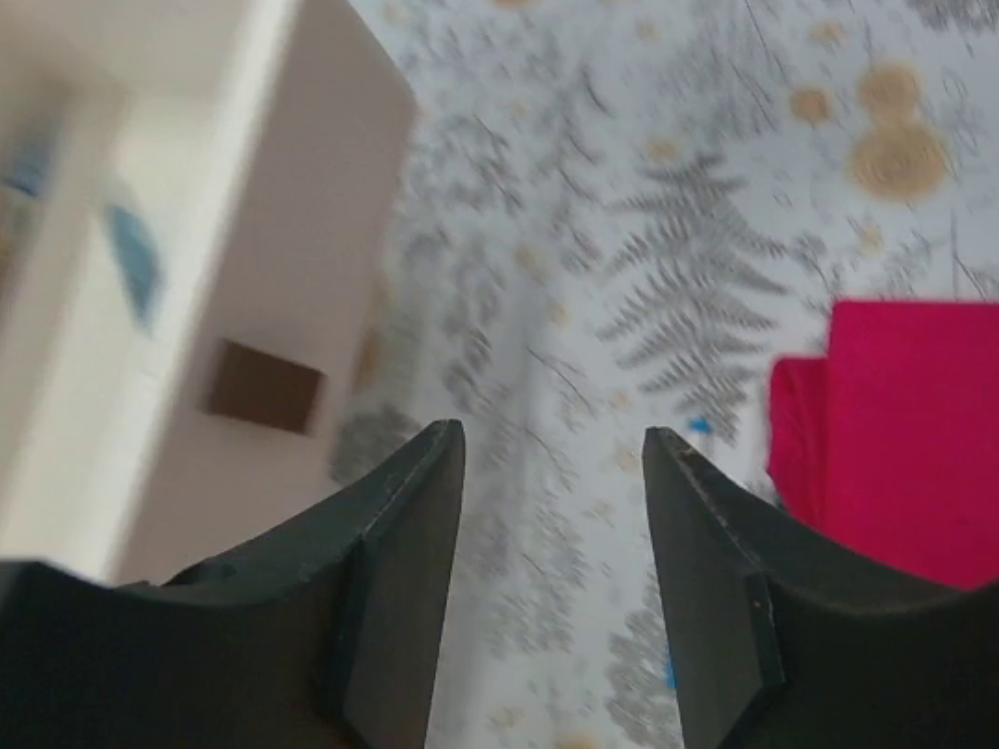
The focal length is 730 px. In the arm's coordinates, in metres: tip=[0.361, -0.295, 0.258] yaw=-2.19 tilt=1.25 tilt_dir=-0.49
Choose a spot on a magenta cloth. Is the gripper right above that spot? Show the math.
Magenta cloth: pixel (966, 440)
Going straight down, the gripper lands at: (718, 540)
Error right in the image ≈ 0.110 m
Error up in the image ≈ 0.038 m
Image right, in the arm's axes = (cos(yaw), sin(yaw)) = (cos(-2.19), sin(-2.19)) = (-0.580, -0.814)
Image up, in the arm's axes = (-sin(yaw), cos(yaw)) = (0.814, -0.580)
Move = error right × image right + error up × image up = 0.110 × (-0.580, -0.814) + 0.038 × (0.814, -0.580) = (-0.033, -0.112) m
Goal = tip + move = (0.361, -0.295) + (-0.033, -0.112) = (0.328, -0.407) m
Length of the move = √((-0.033)² + (-0.112)²) = 0.117 m
Lined up (within 0.02 m)? 0.117 ≥ 0.02, so no
